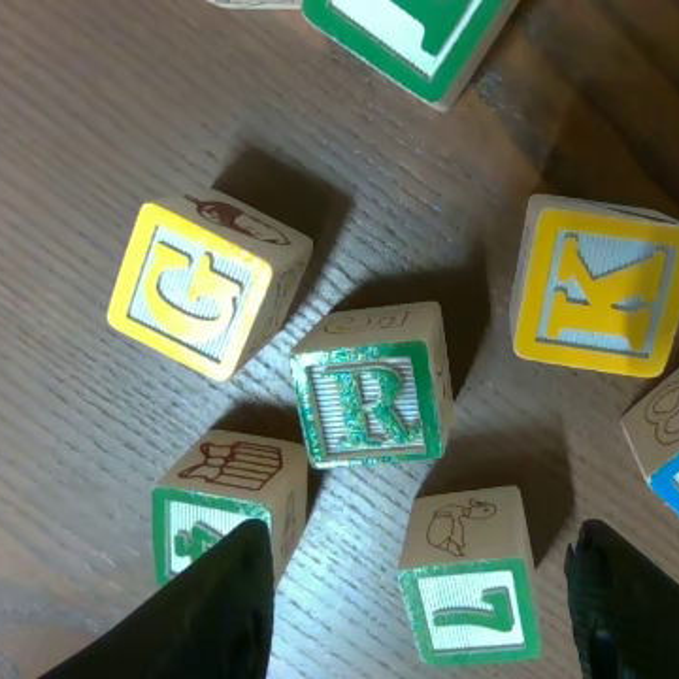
the green-lettered cube near (236, 480) forward offset from the jaw tips along the tool axis: 0.048m
the plain wooden cube near (468, 553) forward offset from the jaw tips along the tool axis: 0.035m
the yellow block near (610, 263) forward offset from the jaw tips along the tool axis: 0.039m
the yellow block near (610, 263) height off gripper centerline, wrist view: 0.035m up
